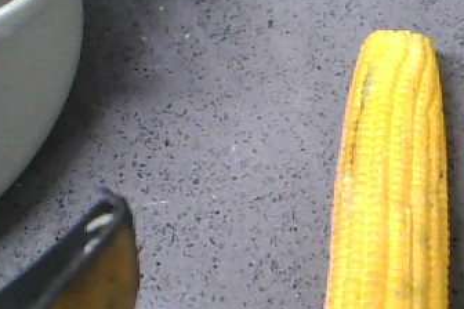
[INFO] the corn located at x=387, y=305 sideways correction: 3.7cm to the right
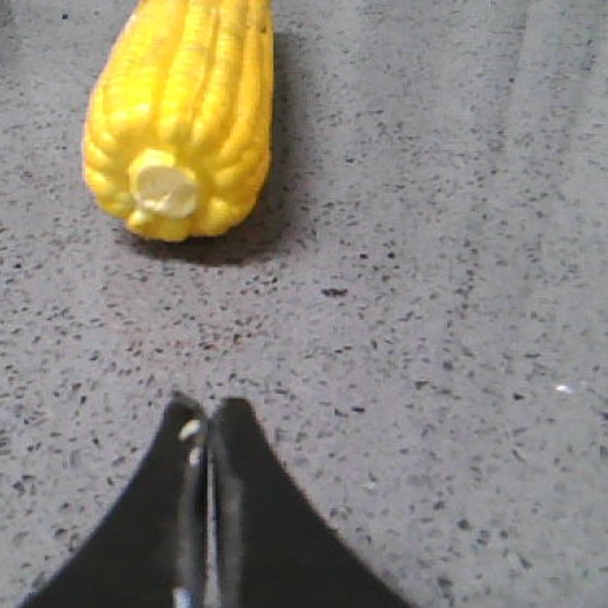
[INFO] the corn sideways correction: 0.7cm to the left
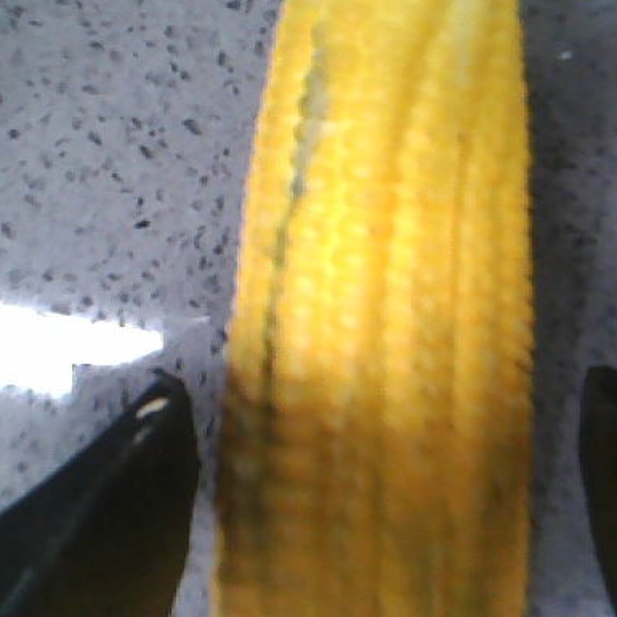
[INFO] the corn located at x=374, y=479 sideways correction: 0.2cm to the left
